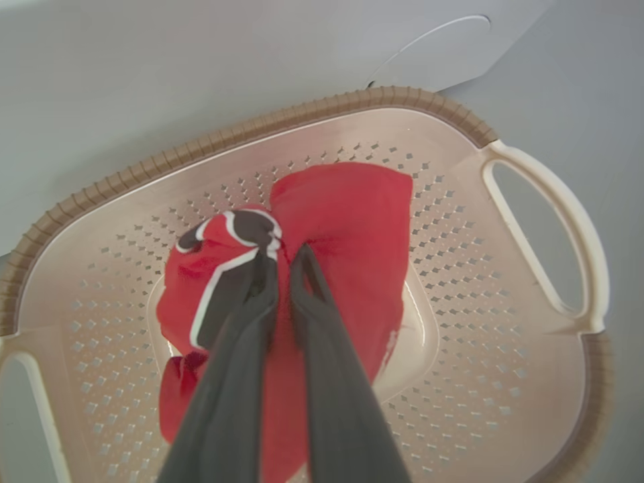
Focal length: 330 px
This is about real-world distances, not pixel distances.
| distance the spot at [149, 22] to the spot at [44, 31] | 4.0 cm |
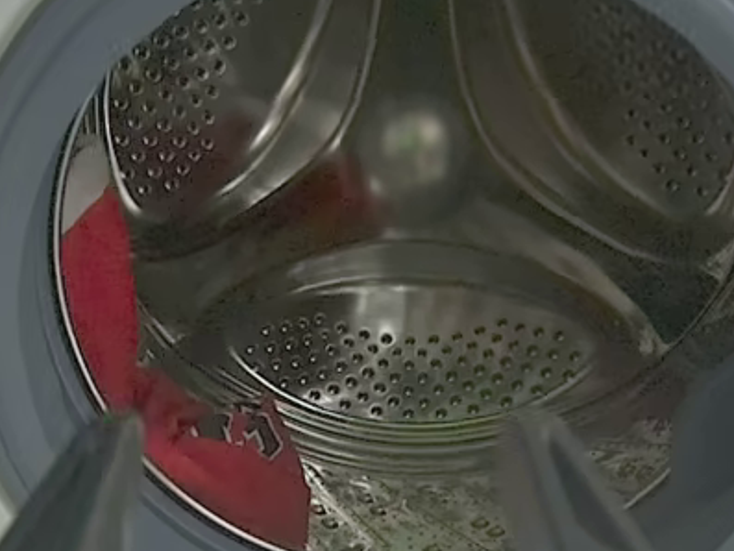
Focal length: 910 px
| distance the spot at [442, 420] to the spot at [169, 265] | 26.2 cm |
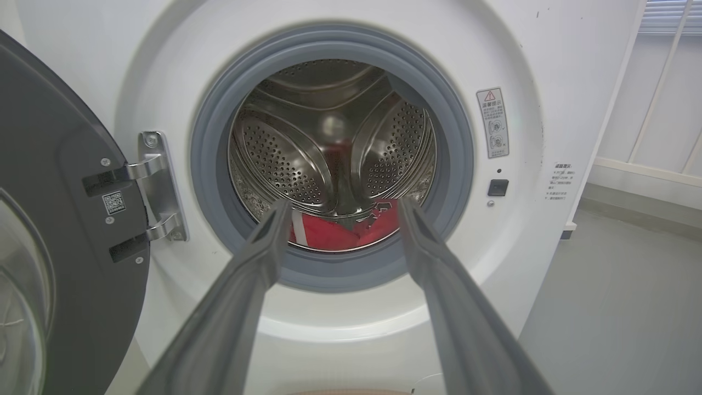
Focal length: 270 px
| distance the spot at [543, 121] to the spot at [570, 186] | 9.9 cm |
